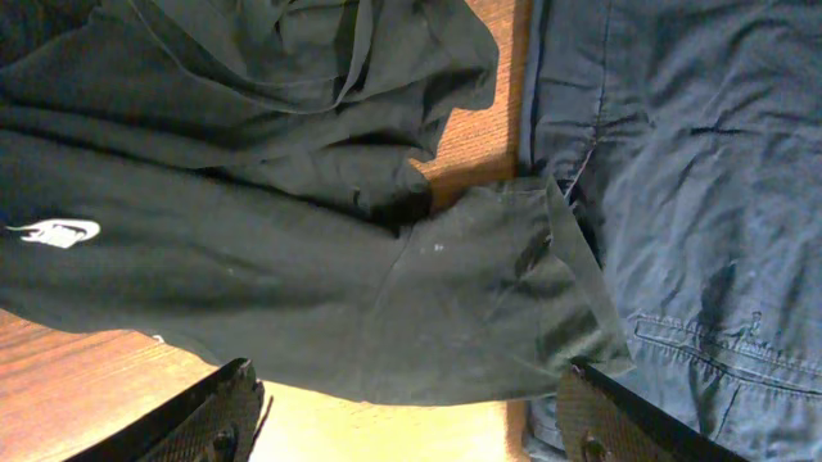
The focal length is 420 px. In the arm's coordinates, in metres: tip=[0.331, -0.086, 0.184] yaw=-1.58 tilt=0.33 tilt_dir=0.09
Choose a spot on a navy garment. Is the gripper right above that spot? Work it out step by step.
Navy garment: pixel (672, 121)
Going straight down, the gripper lands at: (418, 256)
Gap right in the picture ≈ 0.153 m
Gap up in the picture ≈ 0.086 m
Picture right, in the arm's axes = (cos(yaw), sin(yaw)) = (cos(-1.58), sin(-1.58)) = (-0.009, -1.000)
Picture up, in the arm's axes = (-sin(yaw), cos(yaw)) = (1.000, -0.009)
Move = gap right * picture right + gap up * picture up = 0.153 * (-0.009, -1.000) + 0.086 * (1.000, -0.009) = (0.085, -0.154) m
Target = tip + move = (0.331, -0.086) + (0.085, -0.154) = (0.416, -0.240) m
Distance to move = sqrt(0.085^2 + (-0.154)^2) = 0.176 m
Lined up (within 0.02 m)? 0.176 >= 0.02, so no
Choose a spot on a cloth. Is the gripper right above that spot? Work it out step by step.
Cloth: pixel (218, 123)
Going straight down, the gripper lands at: (418, 256)
Gap right in the picture ≈ -0.138 m
Gap up in the picture ≈ 0.088 m
Picture right, in the arm's axes = (cos(yaw), sin(yaw)) = (cos(-1.58), sin(-1.58)) = (-0.009, -1.000)
Picture up, in the arm's axes = (-sin(yaw), cos(yaw)) = (1.000, -0.009)
Move = gap right * picture right + gap up * picture up = -0.138 * (-0.009, -1.000) + 0.088 * (1.000, -0.009) = (0.089, 0.137) m
Target = tip + move = (0.331, -0.086) + (0.089, 0.137) = (0.420, 0.051) m
Distance to move = sqrt(0.089^2 + 0.137^2) = 0.163 m
Lined up (within 0.02 m)? 0.163 >= 0.02, so no
